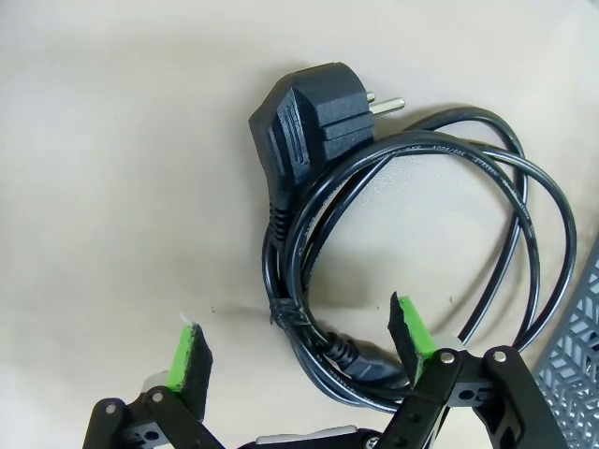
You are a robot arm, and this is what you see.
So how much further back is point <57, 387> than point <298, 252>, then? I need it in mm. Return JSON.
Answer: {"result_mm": 46}
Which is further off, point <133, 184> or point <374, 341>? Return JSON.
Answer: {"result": "point <374, 341>"}
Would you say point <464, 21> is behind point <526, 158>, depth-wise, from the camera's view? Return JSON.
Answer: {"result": false}
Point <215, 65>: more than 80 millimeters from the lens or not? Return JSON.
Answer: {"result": true}
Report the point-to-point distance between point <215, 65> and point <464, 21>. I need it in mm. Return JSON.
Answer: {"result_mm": 114}
